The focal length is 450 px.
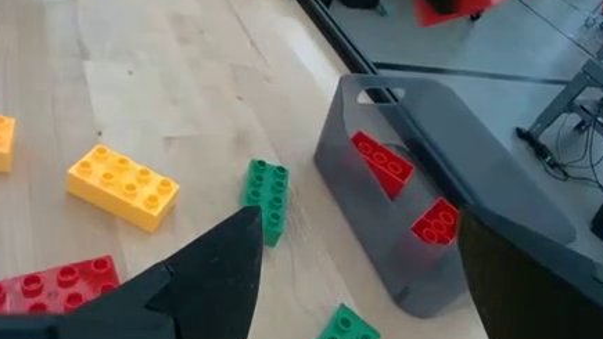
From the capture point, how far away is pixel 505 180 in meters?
0.381

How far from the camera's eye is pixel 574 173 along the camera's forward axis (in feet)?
8.034

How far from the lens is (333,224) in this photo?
14.28 inches

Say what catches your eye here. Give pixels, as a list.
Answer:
- gray bin (424, 242)

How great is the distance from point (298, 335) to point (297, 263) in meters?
0.053

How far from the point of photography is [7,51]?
0.360 m

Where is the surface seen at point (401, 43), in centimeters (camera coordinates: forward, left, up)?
(277.8, -62.8, 79.4)

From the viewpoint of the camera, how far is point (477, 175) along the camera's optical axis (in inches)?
15.96

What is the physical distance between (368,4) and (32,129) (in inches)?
115.90

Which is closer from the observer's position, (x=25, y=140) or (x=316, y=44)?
(x=25, y=140)

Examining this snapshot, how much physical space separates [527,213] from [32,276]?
1.139 ft

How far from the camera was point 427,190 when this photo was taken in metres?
0.436

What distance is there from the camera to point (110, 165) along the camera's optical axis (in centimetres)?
30.0

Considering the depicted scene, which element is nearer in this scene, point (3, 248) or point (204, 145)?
point (3, 248)

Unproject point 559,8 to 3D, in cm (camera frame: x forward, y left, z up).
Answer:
(427.8, -255.8, 159.5)

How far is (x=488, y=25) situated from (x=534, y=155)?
172.5 cm

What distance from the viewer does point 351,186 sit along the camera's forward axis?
1.182 feet

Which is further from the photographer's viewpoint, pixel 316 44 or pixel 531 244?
pixel 316 44
